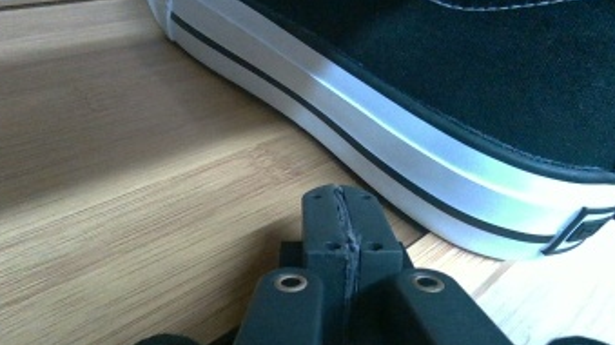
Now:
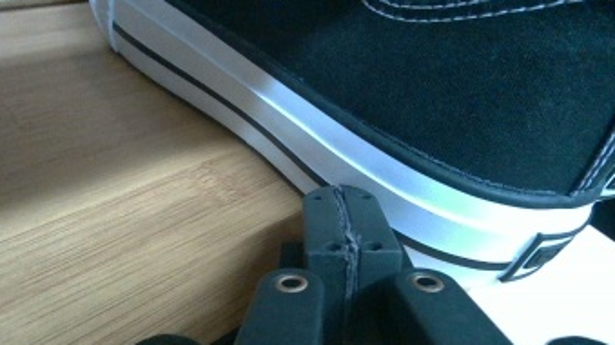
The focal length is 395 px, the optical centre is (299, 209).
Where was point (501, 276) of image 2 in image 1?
[544, 249]
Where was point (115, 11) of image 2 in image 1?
[174, 2]
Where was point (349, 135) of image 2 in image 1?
[405, 115]
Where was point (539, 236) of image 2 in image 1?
[584, 211]
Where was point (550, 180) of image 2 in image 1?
[597, 157]
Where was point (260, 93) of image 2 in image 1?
[317, 77]
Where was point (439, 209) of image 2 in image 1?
[491, 184]
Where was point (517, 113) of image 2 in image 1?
[569, 93]
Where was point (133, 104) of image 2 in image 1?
[191, 89]
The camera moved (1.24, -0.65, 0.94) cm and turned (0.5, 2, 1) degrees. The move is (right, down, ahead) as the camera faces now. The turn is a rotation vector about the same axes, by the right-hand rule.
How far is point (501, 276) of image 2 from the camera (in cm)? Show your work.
Match in image 1: (544, 249)
Lens distortion: small
Corrected for the turn = (544, 249) rotated by (-0.5, -2, -1) degrees = (526, 248)
Parallax in y = 248 - 276 = -28 px
Pixels from centre = 248 - 209 = 39 px
Depth = (focal length · move down - pixels from centre · move ahead) / parallax = (395 · (-0.65) - 39 · 0.94) / (-28) = (-256.75 - 36.66) / (-28) = -293.41 / (-28) = 10.5 cm
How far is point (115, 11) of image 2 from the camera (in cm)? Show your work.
Match in image 1: (174, 2)
Lens distortion: small
Corrected for the turn = (174, 2) rotated by (-0.5, -2, -1) degrees = (156, 6)
Parallax in x = 156 - 115 = 41 px
Pixels from centre = 156 - 299 = -143 px
Depth = (focal length · move right - pixels from centre · move ahead) / parallax = (395 · 1.24 - (-143) · 0.94) / 41 = (489.8 - (-134.42)) / 41 = 624.22 / 41 = 15.2 cm
